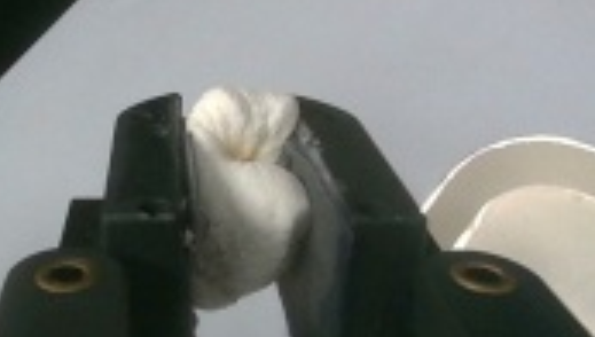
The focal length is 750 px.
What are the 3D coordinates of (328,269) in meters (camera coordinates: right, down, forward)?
(0.003, 0.011, 0.084)

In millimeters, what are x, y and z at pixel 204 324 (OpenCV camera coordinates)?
(-37, 61, 293)

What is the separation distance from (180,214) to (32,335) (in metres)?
0.022

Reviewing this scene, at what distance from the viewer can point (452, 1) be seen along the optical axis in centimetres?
34.9

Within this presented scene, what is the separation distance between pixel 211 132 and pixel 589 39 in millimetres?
245

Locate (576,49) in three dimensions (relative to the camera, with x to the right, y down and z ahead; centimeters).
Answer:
(10.3, -4.6, 30.6)

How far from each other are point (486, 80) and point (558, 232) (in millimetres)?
76

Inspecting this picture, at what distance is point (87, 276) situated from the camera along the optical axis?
0.224 feet

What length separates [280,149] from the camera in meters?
0.099

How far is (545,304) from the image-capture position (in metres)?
0.072

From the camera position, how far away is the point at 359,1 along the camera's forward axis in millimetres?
375

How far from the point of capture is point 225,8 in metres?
0.418

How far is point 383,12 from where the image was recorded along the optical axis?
0.364 metres

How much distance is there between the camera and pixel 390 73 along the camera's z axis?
0.336 metres

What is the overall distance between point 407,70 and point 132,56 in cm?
17.1

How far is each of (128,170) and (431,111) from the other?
24.3 centimetres

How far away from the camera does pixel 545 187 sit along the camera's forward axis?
0.892ft

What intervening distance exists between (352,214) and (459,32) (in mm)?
273
